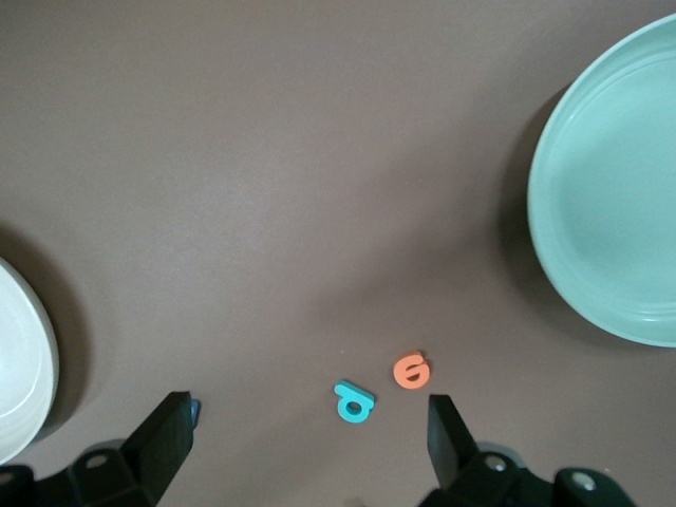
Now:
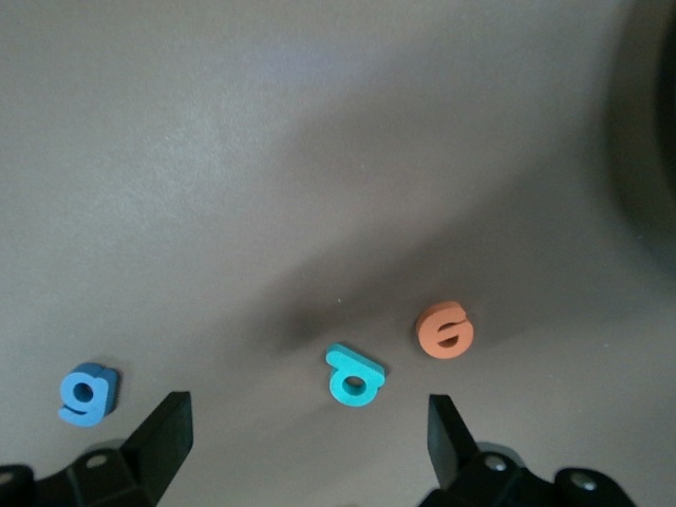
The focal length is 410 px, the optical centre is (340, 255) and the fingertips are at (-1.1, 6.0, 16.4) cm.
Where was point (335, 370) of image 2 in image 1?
[340, 398]
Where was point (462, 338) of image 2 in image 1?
[422, 375]
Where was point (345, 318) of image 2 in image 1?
[346, 363]
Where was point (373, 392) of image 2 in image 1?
[366, 412]
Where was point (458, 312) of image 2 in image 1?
[418, 357]
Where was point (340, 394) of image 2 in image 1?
[344, 414]
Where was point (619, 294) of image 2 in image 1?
[526, 343]
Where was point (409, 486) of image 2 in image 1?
[398, 483]
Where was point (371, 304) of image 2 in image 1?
[362, 354]
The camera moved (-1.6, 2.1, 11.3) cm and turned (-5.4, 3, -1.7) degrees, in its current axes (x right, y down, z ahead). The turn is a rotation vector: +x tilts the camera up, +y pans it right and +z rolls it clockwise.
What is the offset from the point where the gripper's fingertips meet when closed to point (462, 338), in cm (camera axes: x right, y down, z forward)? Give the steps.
Match in image 1: (422, 375)
Lens distortion: small
Without the rotation = (422, 375) rotated by (5.4, -3, 1.7) degrees = (395, 335)
Parallax in x = 395 - 462 = -67 px
Pixels from centre = 395 - 340 = 55 px
Depth = (focal length * move right - pixels from centre * move ahead) / parallax = (410 * (-1.6) - 55 * 11.3) / (-67) = (-656 - 621.5) / (-67) = -1277.5 / (-67) = 19.1 cm
Right of the camera = (x - centre x) * depth / focal length = (462 - 340) * 19.1 / 410 = 5.7 cm
Down from the camera = (y - centre y) * depth / focal length = (338 - 255) * 19.1 / 410 = 3.9 cm
From the fingertips = (right, down, depth) - fingertips = (5.7, 3.9, 19.1) - (-1.1, 6.0, 16.4) = (6.8, -2.1, 2.7) cm
Between the fingers? no
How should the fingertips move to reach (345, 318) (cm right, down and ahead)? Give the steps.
Match in image 1: (346, 363)
Lens distortion: small
Without the rotation = (346, 363) rotated by (5.4, -3, 1.7) degrees = (322, 322)
Parallax in x = 322 - 345 = -23 px
Pixels from centre = 322 - 340 = -18 px
Depth = (focal length * move right - pixels from centre * move ahead) / parallax = (410 * (-1.6) - (-18) * 11.3) / (-23) = (-656 - (-203.4)) / (-23) = -452.6 / (-23) = 19.7 cm
Right of the camera = (x - centre x) * depth / focal length = (345 - 340) * 19.7 / 410 = 0.2 cm
Down from the camera = (y - centre y) * depth / focal length = (318 - 255) * 19.7 / 410 = 3.0 cm
From the fingertips = (right, down, depth) - fingertips = (0.2, 3.0, 19.7) - (-1.1, 6.0, 16.4) = (1.3, -3.0, 3.3) cm
Between the fingers? no
